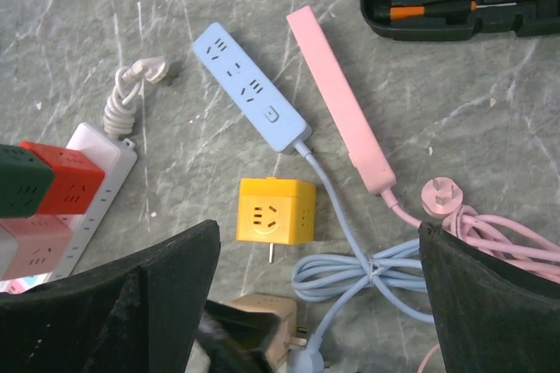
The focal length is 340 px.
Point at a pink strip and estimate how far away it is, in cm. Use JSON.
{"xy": [366, 155], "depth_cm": 30.4}
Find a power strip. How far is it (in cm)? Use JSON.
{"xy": [110, 153], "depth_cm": 39.6}
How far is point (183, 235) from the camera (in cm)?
12.2
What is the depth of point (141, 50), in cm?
43.8
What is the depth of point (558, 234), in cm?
29.6
